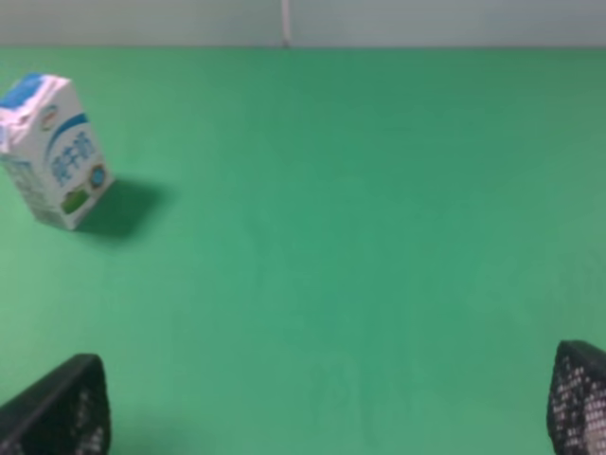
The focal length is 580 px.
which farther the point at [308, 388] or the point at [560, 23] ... The point at [560, 23]
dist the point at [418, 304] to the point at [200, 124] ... 29.4 centimetres
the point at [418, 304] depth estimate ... 43.2 centimetres
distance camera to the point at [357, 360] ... 40.4 centimetres
